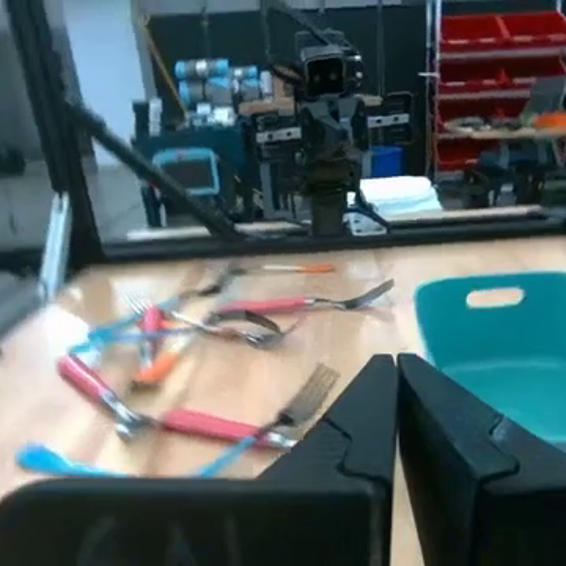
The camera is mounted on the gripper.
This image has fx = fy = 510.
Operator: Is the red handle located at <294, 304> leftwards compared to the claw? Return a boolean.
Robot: true
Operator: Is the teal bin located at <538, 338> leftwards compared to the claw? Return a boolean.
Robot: false
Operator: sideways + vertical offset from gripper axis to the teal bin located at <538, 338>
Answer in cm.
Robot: right 14.7 centimetres, down 13.3 centimetres
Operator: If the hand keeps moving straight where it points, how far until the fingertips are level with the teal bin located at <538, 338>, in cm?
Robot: 27.7 centimetres
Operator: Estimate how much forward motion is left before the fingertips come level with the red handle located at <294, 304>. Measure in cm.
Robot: 41.1 centimetres
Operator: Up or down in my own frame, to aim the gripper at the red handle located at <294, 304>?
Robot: down
